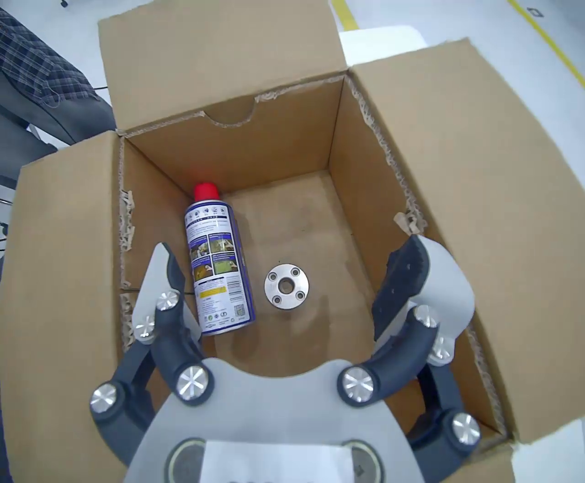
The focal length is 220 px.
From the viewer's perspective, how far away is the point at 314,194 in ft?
1.06

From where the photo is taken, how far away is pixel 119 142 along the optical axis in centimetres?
19.7

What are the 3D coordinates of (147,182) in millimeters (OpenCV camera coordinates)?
(-142, -53, 224)

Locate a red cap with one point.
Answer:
(206, 192)

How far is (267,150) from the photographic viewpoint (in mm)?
264

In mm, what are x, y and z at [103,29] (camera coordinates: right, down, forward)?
(-178, -202, 193)

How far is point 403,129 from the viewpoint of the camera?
165mm

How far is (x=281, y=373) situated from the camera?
10.43 inches

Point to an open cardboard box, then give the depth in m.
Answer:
(283, 113), 0.216 m

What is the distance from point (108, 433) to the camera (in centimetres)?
6.1

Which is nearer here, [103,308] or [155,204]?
[103,308]

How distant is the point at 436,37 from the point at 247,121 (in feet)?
6.14

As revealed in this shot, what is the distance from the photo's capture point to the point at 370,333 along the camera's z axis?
26.7 centimetres

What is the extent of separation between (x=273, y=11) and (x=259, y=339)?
13.88 inches

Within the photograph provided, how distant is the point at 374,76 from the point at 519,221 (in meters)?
0.16

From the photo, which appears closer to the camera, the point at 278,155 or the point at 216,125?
the point at 216,125

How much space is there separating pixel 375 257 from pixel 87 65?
78.40 inches

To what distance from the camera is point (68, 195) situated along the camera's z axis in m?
0.18

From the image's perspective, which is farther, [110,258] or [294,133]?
[294,133]

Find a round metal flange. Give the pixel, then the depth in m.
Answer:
[286,286], 0.286 m
